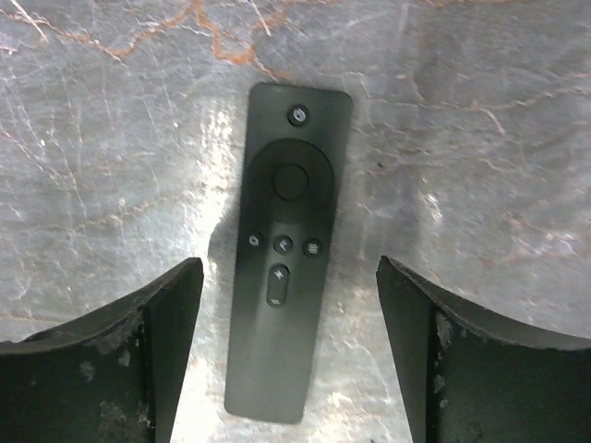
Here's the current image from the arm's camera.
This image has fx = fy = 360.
the black remote control near (x=298, y=125) lateral position vs fingertips = 0.004 metres to the right
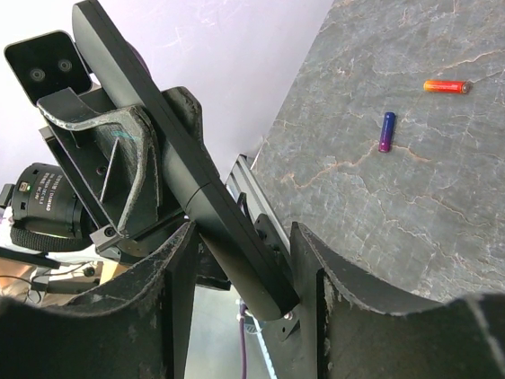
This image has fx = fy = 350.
the orange battery near (x=455, y=87) lateral position vs fingertips = 0.186 metres to the right
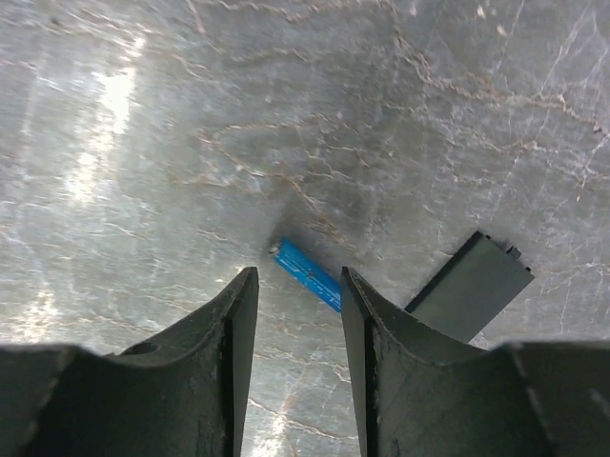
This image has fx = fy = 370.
the blue battery near (x=291, y=259) lateral position vs fingertips = 0.003 metres to the left
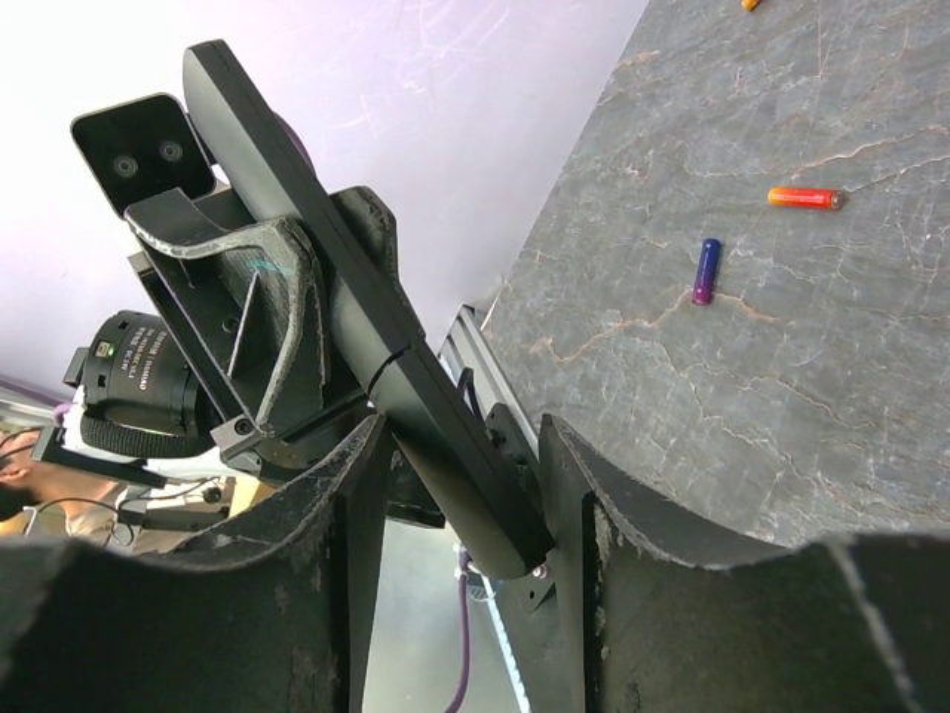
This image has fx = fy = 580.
the orange battery near (x=826, y=199) lateral position vs fingertips = 0.192 metres to the right
